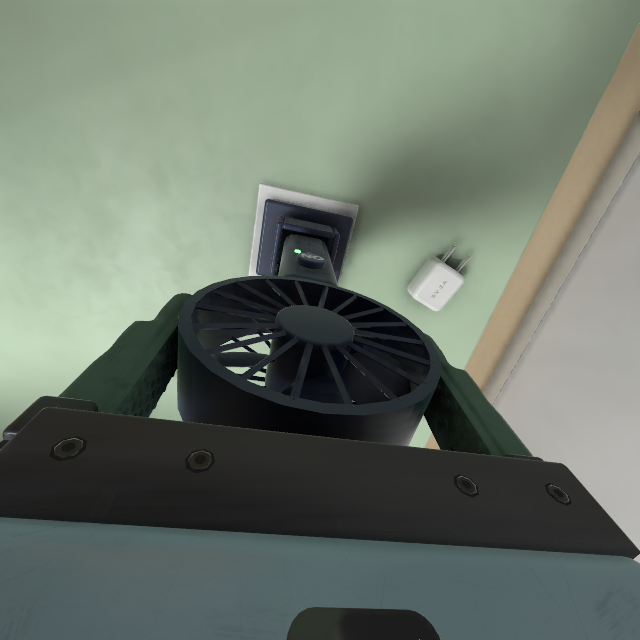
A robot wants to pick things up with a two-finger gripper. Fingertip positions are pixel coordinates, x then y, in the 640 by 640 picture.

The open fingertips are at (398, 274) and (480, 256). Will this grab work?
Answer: Yes

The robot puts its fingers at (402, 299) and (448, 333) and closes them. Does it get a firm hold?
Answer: No

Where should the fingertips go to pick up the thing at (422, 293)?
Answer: [[396, 285], [473, 266]]

